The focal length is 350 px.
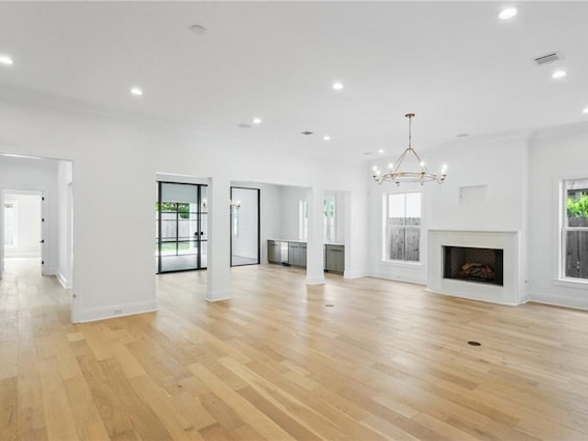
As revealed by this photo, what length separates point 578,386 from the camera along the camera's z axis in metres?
2.95

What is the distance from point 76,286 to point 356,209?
6166mm

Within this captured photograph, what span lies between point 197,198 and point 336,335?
754 centimetres

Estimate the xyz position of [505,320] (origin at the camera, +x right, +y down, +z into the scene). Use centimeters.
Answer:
(312, 147, 500)

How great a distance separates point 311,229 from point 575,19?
5.88 m

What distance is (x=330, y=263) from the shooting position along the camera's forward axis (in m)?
9.99

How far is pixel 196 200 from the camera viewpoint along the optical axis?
35.1 ft

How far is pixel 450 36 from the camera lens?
2.97m

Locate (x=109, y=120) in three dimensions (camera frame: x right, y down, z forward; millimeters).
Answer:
(-2700, -1464, 5222)

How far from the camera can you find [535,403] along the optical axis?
2.69 metres

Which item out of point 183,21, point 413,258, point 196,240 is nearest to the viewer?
point 183,21

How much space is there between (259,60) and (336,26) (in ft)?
3.15

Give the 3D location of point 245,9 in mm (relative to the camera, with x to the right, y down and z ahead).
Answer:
(-363, -1603, 2667)

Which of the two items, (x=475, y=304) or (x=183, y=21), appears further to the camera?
(x=475, y=304)

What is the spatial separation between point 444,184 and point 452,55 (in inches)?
165

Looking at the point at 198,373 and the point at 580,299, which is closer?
the point at 198,373

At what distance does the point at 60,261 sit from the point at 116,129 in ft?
16.9

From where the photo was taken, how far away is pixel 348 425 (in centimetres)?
243

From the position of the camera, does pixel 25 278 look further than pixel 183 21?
Yes

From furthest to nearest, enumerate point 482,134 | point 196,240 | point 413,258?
point 196,240, point 413,258, point 482,134

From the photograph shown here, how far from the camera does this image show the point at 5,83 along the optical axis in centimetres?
422

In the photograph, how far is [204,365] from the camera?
348 centimetres

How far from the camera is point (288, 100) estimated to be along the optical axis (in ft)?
15.3
